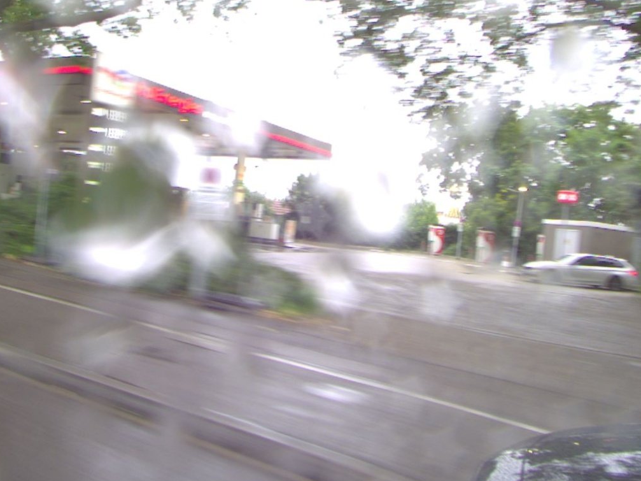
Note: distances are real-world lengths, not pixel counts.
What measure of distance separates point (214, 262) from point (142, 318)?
367cm

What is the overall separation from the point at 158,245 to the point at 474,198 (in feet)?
134

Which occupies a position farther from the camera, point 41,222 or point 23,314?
point 41,222

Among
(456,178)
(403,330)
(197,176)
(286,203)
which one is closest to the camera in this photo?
(197,176)

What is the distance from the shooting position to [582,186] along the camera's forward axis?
3917cm

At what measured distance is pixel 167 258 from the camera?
11349 mm

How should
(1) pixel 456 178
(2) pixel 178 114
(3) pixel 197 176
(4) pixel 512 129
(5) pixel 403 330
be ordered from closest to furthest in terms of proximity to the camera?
(3) pixel 197 176
(5) pixel 403 330
(4) pixel 512 129
(2) pixel 178 114
(1) pixel 456 178

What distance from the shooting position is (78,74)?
1979 cm

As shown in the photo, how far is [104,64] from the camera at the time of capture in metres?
12.5

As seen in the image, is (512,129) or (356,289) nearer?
(356,289)

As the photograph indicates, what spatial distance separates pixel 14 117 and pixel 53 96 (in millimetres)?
8058

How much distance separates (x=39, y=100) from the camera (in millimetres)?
25003

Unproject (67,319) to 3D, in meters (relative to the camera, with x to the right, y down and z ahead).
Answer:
(-3.03, 0.91, 7.37)

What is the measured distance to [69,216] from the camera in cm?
1434

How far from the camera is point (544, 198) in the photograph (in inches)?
1517

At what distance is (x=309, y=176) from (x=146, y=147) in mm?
13281

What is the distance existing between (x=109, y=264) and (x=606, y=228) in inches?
1100

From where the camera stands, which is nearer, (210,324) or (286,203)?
(210,324)

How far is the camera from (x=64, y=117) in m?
27.8

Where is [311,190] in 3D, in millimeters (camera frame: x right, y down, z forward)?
(-708, -3552, 46343)

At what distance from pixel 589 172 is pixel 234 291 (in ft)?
107

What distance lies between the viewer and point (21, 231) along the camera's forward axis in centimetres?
1309

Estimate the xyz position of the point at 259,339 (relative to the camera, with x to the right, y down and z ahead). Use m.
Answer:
(-0.75, 1.16, 7.66)
